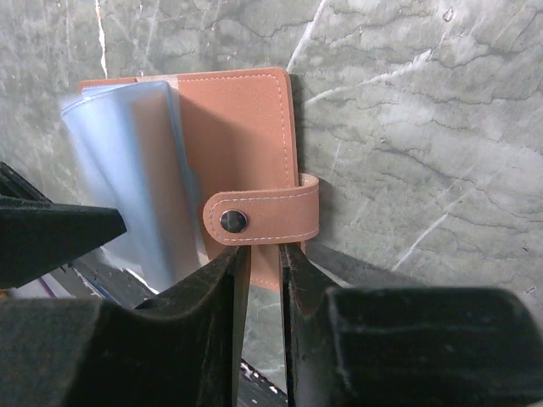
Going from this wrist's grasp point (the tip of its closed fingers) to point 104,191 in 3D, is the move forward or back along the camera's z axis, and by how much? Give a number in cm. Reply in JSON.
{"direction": "forward", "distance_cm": 2.5}

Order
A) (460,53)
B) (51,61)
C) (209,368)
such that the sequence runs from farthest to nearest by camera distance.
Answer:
(51,61), (460,53), (209,368)

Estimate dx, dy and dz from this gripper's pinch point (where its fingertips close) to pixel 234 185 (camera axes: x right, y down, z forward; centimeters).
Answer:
(-1.7, -2.4, 0.3)

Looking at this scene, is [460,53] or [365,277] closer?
[460,53]

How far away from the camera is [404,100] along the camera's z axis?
0.341 feet

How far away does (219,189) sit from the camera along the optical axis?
15.8 centimetres

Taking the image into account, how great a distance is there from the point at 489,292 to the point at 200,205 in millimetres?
149

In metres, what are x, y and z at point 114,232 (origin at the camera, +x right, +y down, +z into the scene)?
(-0.084, 0.016, 0.171)

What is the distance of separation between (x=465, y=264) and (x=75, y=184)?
293mm

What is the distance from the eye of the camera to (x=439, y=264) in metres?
0.116

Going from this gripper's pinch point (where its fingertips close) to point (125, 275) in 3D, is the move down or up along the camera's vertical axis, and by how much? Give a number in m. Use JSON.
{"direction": "down", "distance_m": 0.047}

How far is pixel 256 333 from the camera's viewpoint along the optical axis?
7.74 inches

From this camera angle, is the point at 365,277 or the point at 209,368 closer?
the point at 209,368

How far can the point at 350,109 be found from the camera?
115mm

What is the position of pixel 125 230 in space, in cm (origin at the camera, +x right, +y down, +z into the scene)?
(-8.1, 1.5, 17.6)

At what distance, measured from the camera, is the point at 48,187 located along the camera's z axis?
12.80 inches

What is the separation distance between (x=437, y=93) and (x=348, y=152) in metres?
0.035

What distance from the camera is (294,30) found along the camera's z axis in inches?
4.63

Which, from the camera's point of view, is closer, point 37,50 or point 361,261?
point 361,261

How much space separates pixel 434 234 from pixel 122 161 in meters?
0.142

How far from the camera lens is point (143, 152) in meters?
0.161

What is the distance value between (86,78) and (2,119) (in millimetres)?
205

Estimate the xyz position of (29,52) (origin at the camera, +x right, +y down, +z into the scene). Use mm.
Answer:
(-187, -112, 248)

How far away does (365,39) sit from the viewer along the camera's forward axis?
104 millimetres

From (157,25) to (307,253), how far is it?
12.9cm

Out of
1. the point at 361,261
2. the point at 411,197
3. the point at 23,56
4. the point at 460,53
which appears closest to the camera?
the point at 460,53

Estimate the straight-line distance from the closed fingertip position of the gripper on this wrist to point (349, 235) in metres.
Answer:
0.035
